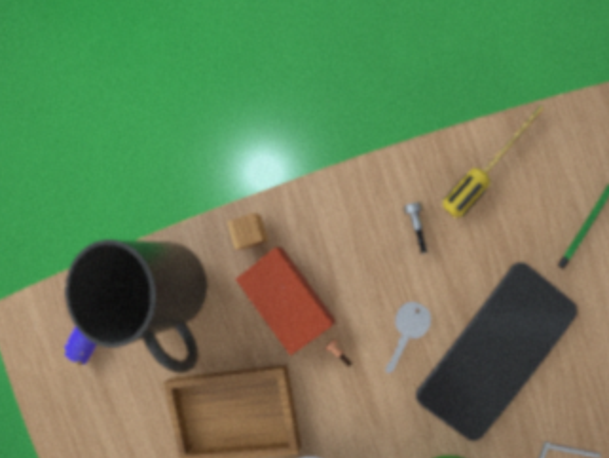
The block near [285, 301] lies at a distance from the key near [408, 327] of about 10.1 cm.
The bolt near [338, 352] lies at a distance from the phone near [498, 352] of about 12.9 cm.
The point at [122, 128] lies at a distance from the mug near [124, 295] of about 116.0 cm.
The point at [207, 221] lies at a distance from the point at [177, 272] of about 7.2 cm.
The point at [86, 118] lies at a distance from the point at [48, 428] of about 122.6 cm.
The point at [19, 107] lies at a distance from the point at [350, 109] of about 106.0 cm.
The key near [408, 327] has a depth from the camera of 41.6 cm.
